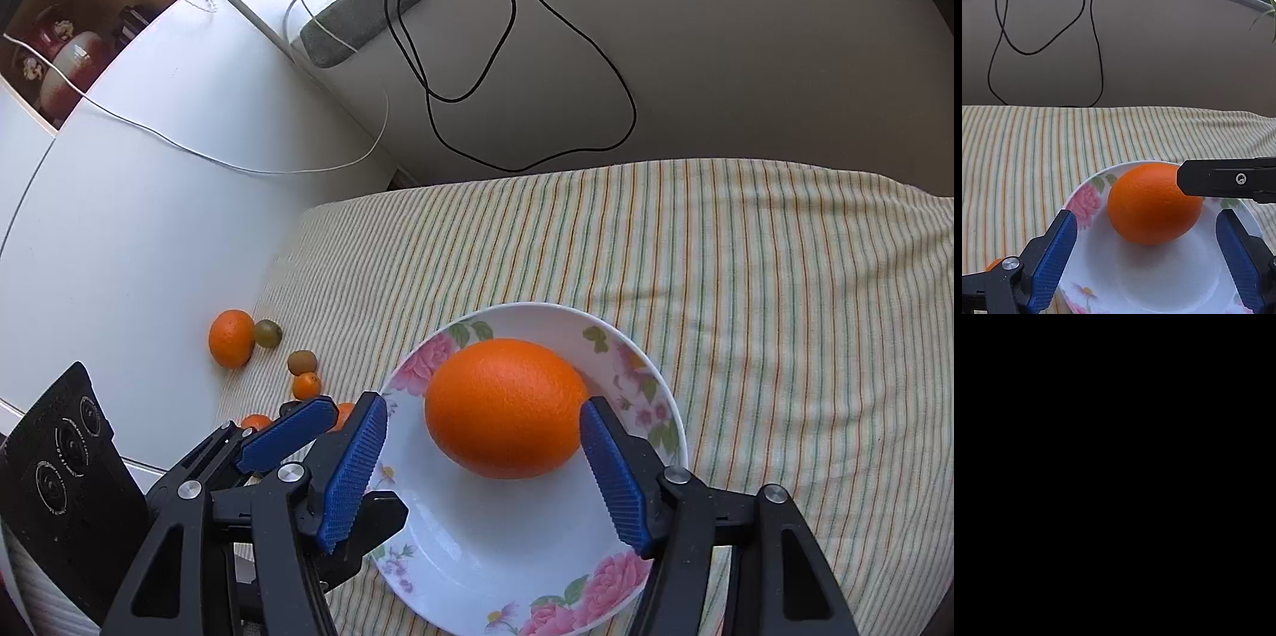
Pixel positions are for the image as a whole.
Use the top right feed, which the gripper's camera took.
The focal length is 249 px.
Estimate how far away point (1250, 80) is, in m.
0.599
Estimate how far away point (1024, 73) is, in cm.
43.1
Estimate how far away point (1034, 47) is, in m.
0.402
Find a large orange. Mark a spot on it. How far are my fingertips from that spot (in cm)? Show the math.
Where the fingertips would meet: at (1147, 213), depth ≈ 13.1 cm
Large orange: at (1152, 203), depth ≈ 16.6 cm
Forward = object depth − fingertip depth = 16.6 − 13.1 = 3.5 cm
Right of the fingertips ≈ 0.4 cm
Down from the fingertips ≈ 0.3 cm
Straight-line distance = √(forward² + right² + down²) = √(3.5² + 0.4² + 0.3²) = 3.5 cm
